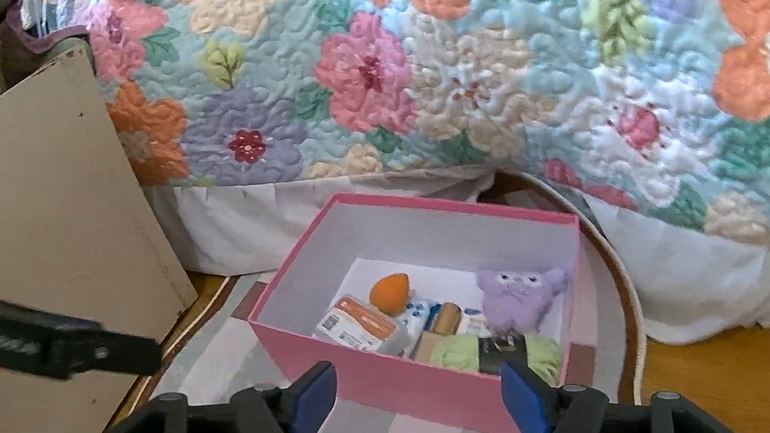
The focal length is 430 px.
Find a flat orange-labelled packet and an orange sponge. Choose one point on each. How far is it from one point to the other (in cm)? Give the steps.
Flat orange-labelled packet: at (359, 326), depth ≈ 42.9 cm
Orange sponge: at (391, 292), depth ≈ 46.0 cm
Difference in the image plane ≈ 4.5 cm
Depth difference = 46.0 - 42.9 = 3.1 cm
Straight-line distance = √(difference in the image plane² + depth difference²) = √(4.5² + 3.1²) = 5.5 cm
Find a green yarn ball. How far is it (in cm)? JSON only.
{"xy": [463, 355], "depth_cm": 36.8}
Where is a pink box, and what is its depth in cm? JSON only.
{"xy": [399, 390], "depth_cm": 36.7}
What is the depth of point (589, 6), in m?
0.27
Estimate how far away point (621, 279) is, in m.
0.41
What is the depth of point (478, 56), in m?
0.34
